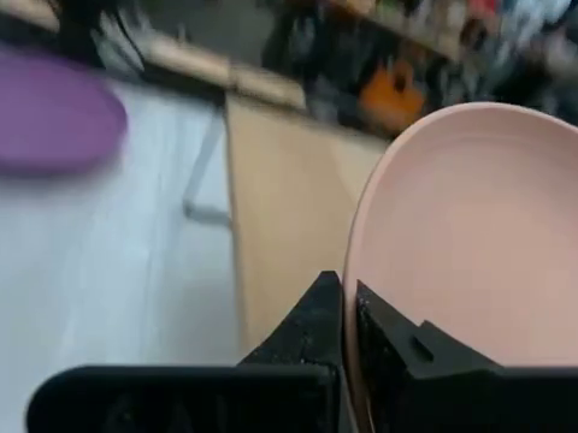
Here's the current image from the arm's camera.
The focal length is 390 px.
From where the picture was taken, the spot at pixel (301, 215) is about 26.7 centimetres away.
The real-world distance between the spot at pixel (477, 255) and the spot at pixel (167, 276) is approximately 28.8 centimetres.
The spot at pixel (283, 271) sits 22.5 centimetres from the camera.
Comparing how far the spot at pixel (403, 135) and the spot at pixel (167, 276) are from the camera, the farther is the spot at pixel (167, 276).
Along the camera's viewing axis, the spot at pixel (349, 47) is 282.1 centimetres out.
